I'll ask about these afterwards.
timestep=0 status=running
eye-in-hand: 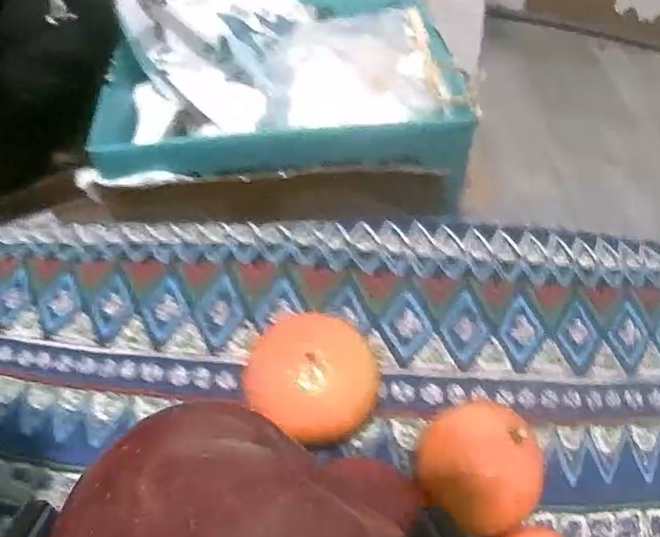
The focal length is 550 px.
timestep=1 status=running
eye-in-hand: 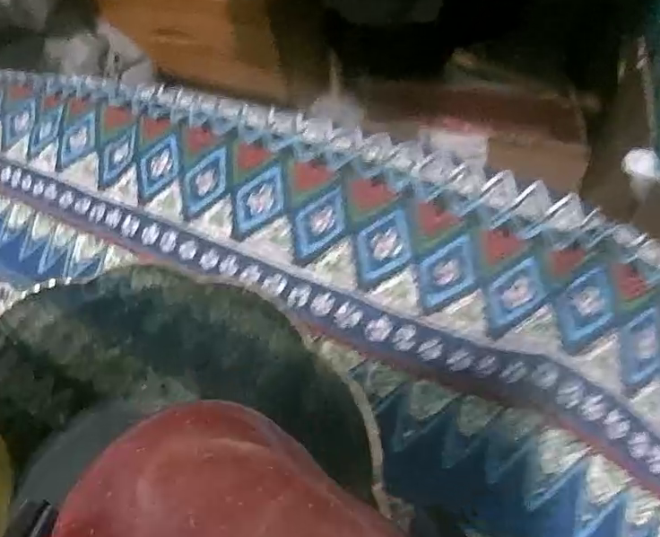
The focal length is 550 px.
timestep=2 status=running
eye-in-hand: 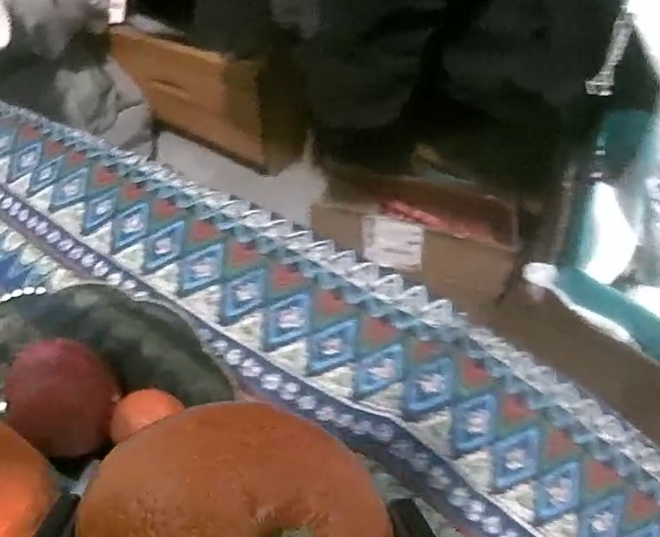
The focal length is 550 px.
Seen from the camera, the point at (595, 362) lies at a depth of 47.6 cm.
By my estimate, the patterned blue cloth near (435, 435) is 29.6 cm from the camera.
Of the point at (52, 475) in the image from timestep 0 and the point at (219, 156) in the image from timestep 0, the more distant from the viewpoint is the point at (219, 156) in the image from timestep 0.
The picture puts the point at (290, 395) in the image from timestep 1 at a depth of 22.2 cm.
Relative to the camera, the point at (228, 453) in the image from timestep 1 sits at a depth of 8.5 cm.
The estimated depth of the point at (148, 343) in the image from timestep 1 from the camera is 27.5 cm.
